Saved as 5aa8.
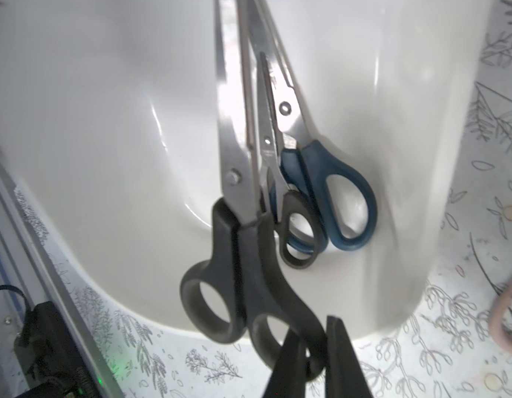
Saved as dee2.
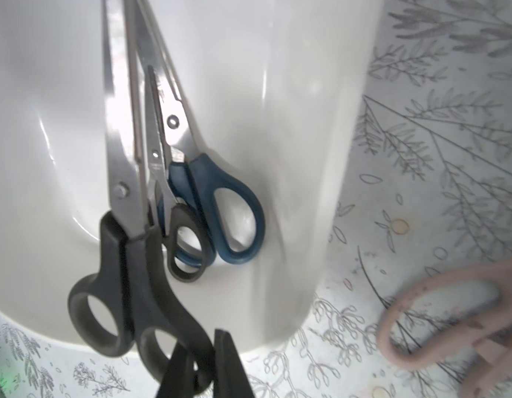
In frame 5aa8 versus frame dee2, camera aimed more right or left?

Left

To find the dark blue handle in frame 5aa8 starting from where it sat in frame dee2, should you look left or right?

Right

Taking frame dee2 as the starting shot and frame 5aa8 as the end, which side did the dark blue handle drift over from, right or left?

Left

